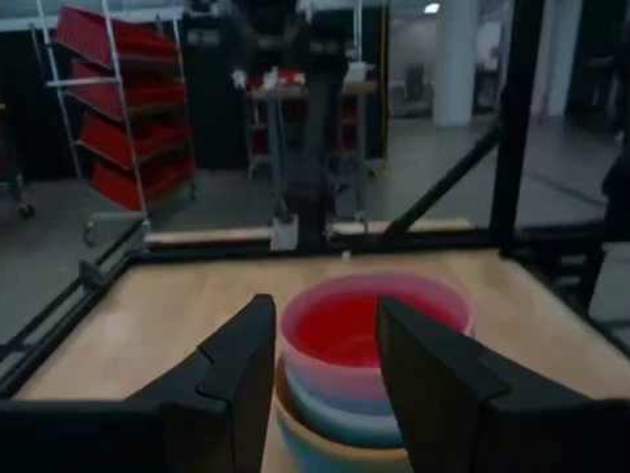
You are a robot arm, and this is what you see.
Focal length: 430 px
Prompt: In its own camera frame, must the tool tip rise or drop to point straight at the teal bowl at pixel (322, 455)?
A) up
B) down
Response: B)

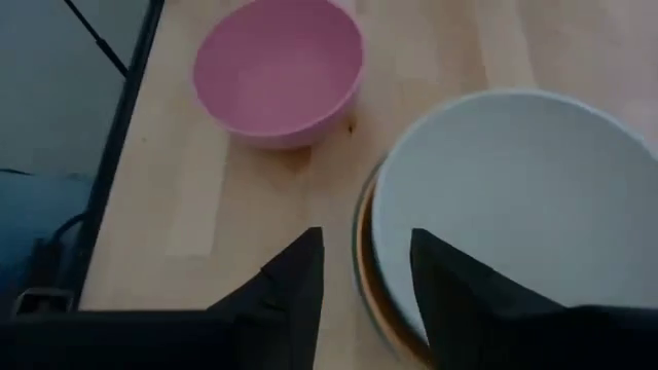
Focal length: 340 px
Prompt: In its own camera frame, must the tool tip rise or drop to point straight at the pink bowl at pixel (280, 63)?
A) down
B) up
Response: B)

